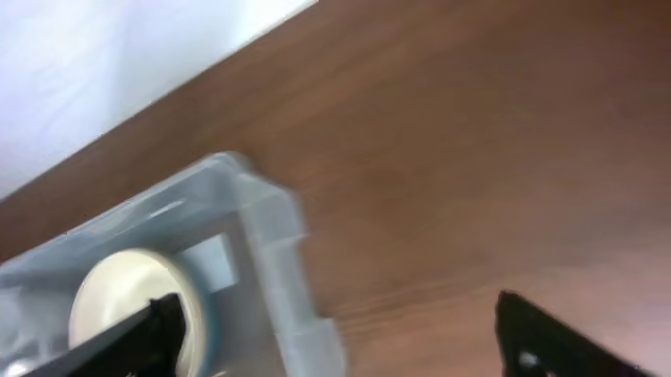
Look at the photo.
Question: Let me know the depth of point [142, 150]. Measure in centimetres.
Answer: Roughly 53.4 centimeters.

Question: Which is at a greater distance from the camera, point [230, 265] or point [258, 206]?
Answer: Point [230, 265].

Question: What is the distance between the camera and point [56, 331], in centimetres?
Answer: Roughly 45.2 centimeters.

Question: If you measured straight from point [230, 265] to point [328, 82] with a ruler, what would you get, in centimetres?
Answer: Roughly 27.4 centimeters.

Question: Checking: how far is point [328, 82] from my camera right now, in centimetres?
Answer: Roughly 43.5 centimeters.

